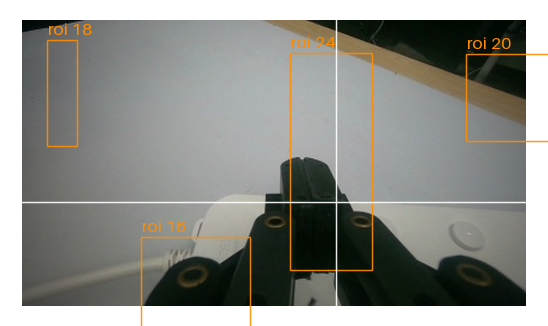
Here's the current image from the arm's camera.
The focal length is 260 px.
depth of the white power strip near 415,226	13.4 centimetres
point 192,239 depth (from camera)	15.0 centimetres
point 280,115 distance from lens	24.5 centimetres
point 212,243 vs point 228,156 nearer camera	point 212,243
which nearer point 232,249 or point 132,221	point 232,249
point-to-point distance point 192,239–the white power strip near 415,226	12.2 centimetres
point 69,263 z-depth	14.5 centimetres
